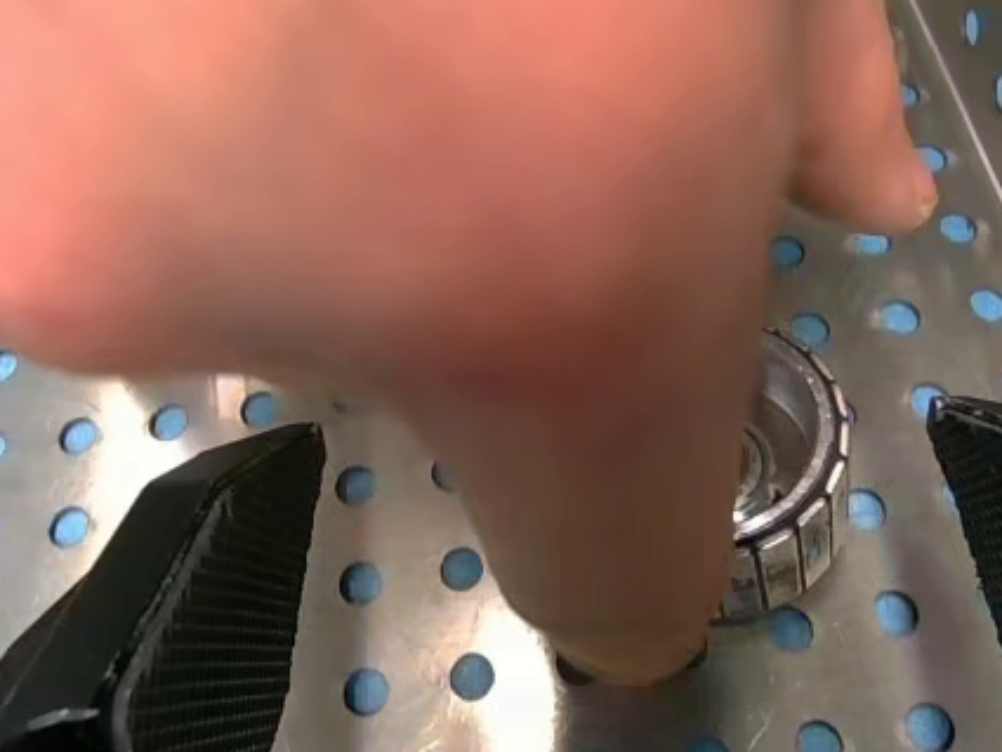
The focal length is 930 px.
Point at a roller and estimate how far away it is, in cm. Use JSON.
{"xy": [788, 496], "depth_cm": 12.0}
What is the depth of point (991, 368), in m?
0.14
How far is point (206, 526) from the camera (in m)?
0.07
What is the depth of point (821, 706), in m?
0.12
